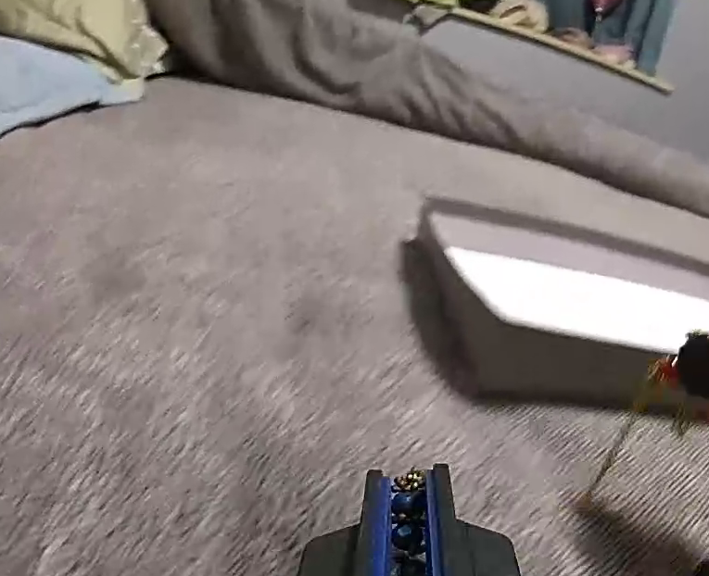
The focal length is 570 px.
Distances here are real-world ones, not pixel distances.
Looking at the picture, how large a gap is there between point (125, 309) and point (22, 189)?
0.19 m

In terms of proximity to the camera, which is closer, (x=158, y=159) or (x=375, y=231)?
(x=375, y=231)

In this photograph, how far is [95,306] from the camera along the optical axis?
23.2cm

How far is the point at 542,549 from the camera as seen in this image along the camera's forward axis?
0.500ft

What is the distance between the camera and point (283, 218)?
0.39 meters

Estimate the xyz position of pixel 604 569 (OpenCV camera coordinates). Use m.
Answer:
(0.078, 0.087, 0.150)

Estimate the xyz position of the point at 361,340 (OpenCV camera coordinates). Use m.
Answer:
(0.003, 0.024, 0.258)

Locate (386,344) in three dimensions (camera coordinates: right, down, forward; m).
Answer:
(0.015, 0.026, 0.260)

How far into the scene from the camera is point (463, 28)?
86.87 inches

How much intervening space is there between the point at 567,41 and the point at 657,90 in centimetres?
50.5

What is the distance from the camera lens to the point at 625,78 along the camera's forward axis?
2.25 metres

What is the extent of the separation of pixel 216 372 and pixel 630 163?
952 millimetres

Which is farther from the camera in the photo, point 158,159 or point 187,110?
point 187,110

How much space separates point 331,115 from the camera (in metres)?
0.88

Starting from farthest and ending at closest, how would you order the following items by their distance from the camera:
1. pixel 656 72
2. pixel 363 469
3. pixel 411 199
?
1. pixel 656 72
2. pixel 411 199
3. pixel 363 469

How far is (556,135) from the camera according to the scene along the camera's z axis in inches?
37.08

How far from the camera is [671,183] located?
3.073ft

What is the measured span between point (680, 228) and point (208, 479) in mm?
827

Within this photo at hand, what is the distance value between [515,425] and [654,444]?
6.6 cm

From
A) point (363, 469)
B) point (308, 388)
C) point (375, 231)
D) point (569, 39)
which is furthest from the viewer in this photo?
point (569, 39)

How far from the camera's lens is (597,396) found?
0.24m

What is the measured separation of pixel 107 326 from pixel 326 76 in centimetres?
80.8

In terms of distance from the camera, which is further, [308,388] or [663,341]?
[663,341]
